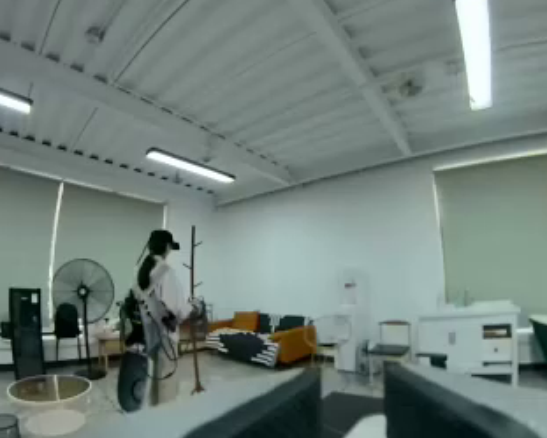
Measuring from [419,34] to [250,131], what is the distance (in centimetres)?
197.2

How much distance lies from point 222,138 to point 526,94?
3317mm

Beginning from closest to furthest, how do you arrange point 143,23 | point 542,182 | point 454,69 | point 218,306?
point 454,69 → point 143,23 → point 542,182 → point 218,306

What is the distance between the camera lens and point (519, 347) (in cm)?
173.6

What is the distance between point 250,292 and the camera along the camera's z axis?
14.299ft

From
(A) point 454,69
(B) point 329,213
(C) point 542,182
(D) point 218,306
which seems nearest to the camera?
(A) point 454,69

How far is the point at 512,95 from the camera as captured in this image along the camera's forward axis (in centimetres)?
177.5

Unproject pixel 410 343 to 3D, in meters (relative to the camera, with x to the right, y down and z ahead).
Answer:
(1.374, 1.317, 2.315)

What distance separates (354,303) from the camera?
9.887 feet

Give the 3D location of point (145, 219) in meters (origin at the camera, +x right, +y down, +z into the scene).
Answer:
(-2.124, -0.014, 4.383)

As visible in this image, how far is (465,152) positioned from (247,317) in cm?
389.5

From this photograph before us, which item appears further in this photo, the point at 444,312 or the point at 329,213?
the point at 329,213

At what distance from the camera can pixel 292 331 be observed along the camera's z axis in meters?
3.21

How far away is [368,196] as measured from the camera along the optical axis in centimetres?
333.2

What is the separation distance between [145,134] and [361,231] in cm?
292.6

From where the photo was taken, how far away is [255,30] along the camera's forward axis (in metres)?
1.69

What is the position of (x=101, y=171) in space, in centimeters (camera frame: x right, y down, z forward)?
(-257.6, -70.6, 380.4)

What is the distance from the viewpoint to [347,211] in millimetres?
3494

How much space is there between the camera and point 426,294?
2622 mm

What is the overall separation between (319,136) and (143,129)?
202.6cm

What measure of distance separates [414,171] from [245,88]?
86.33 inches

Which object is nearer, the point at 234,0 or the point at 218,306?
the point at 234,0

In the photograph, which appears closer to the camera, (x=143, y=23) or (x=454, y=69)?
(x=454, y=69)
